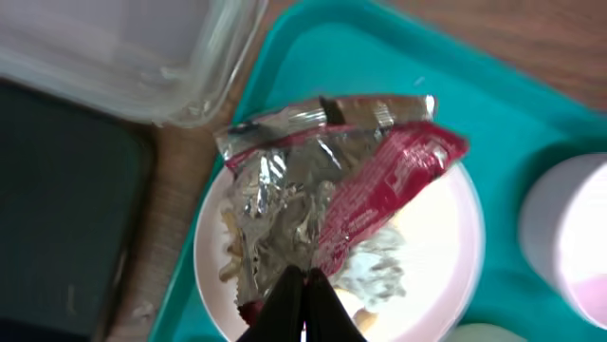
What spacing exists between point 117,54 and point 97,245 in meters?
0.12

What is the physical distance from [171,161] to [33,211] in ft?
0.30

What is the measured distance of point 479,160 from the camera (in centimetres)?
21.8

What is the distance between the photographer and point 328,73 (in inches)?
7.86

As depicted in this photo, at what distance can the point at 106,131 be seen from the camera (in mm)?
192

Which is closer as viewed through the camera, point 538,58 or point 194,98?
point 194,98

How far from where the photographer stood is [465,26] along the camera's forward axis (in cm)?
20.6

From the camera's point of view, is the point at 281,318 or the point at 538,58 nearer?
the point at 281,318

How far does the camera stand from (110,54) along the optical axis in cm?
18.7

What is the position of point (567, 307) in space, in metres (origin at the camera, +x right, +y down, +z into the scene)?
(0.208, 0.107, 0.241)

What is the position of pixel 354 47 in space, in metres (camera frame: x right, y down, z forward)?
(0.032, -0.080, 0.199)

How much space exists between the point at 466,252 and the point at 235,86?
0.619ft

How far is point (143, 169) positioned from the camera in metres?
0.20

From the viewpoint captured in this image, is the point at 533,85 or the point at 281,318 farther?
the point at 533,85

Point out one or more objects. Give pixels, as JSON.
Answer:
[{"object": "foil wrapper", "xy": [284, 199]}]

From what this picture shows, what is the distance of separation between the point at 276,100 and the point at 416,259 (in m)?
0.15

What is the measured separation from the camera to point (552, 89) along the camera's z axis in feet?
0.71

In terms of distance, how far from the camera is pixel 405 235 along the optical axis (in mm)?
213
